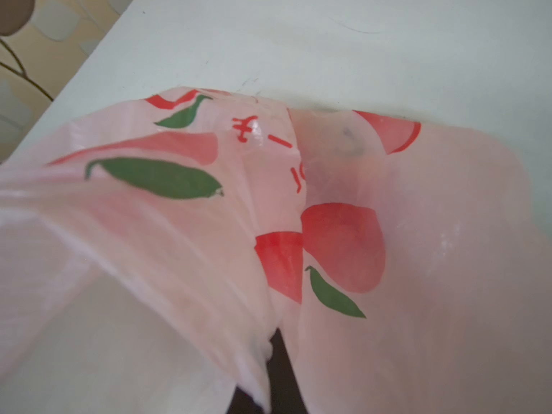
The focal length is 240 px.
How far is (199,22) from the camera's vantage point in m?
0.35

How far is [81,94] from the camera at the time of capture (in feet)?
1.17

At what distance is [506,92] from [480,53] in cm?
4.9

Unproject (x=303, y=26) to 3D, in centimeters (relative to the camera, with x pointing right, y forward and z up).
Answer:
(3.4, 30.3, 21.4)

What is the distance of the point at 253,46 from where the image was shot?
31.0 centimetres

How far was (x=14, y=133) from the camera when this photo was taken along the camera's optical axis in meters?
0.40

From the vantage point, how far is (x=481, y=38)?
9.80 inches

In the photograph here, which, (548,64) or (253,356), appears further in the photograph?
(548,64)

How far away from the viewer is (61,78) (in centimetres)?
42.0

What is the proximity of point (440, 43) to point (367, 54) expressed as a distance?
7.1 cm

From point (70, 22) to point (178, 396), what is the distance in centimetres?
56.3

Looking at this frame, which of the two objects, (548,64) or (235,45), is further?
(235,45)

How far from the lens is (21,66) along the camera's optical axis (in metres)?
0.37

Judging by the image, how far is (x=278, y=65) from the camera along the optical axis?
29.1cm

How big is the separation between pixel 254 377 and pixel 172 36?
42.9 cm

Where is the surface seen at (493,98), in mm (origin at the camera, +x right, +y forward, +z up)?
(198, 227, 93)

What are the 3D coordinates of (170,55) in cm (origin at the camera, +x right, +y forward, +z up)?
(-15.4, 34.0, 20.5)

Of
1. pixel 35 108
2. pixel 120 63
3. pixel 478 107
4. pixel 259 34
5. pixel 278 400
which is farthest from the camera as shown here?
pixel 35 108

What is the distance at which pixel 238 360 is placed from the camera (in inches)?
3.05

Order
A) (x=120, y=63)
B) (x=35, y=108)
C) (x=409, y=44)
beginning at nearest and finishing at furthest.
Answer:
(x=409, y=44) → (x=120, y=63) → (x=35, y=108)

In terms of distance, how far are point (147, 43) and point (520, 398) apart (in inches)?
21.06

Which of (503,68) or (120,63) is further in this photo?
(120,63)

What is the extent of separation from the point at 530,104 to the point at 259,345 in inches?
11.66
